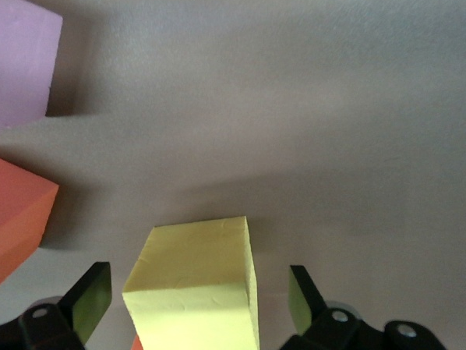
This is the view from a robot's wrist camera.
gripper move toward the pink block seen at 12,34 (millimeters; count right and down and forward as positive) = [-80, -122, -22]
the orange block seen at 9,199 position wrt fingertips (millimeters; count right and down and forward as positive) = [-109, -42, +10]
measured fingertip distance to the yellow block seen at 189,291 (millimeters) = 20
